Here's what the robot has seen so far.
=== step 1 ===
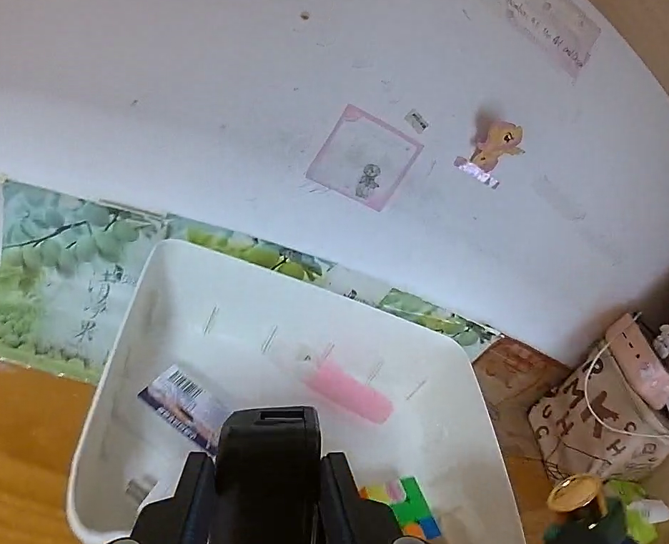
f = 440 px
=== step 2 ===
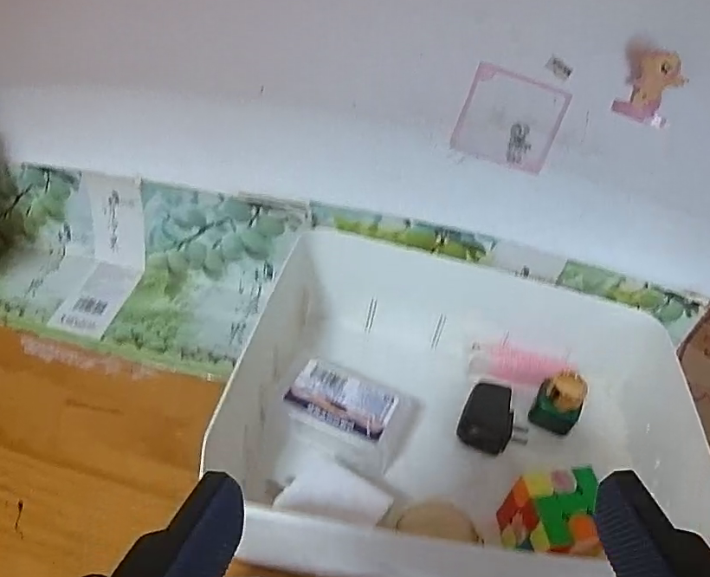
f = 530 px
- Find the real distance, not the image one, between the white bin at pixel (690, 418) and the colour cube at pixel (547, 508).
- approximately 14.0 centimeters
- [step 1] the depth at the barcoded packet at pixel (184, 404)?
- approximately 28.4 centimeters
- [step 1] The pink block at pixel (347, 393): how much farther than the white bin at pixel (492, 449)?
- approximately 6.7 centimeters
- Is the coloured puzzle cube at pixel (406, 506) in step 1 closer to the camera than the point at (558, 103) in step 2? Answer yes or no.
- yes
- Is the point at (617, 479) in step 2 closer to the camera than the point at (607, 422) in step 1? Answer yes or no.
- yes
